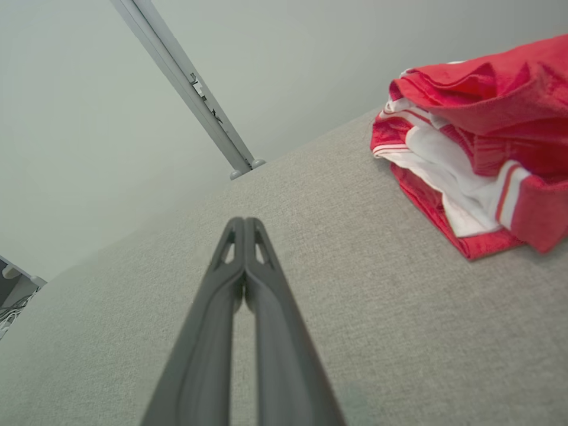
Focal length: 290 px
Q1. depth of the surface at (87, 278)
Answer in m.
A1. I'd estimate 0.453 meters.

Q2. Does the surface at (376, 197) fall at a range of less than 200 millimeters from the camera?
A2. no

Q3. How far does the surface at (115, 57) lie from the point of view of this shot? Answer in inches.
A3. Somewhere near 22.5 inches.

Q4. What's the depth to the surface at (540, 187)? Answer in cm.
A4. Estimated at 15.1 centimeters.

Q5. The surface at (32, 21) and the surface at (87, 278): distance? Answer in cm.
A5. Approximately 55.0 centimeters.

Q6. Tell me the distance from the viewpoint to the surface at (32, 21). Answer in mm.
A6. 513 millimeters from the camera.

